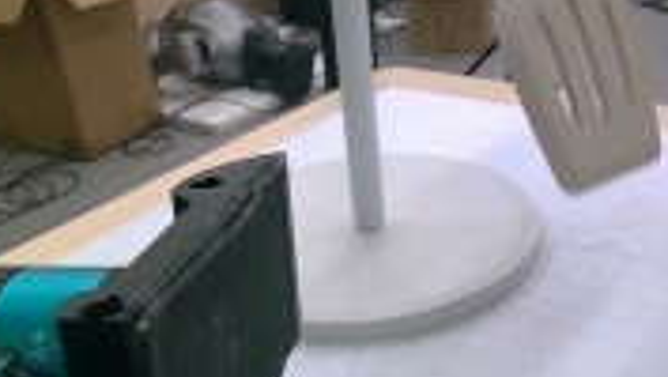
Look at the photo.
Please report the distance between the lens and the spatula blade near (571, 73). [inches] roughly 12.2 in
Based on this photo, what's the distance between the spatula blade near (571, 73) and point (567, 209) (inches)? roughly 8.9 in
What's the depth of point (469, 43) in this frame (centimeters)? roughly 297.3 cm
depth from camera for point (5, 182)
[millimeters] roughly 2354 mm
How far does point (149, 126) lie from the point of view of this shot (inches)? roughly 101.5 in
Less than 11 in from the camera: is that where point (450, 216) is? no
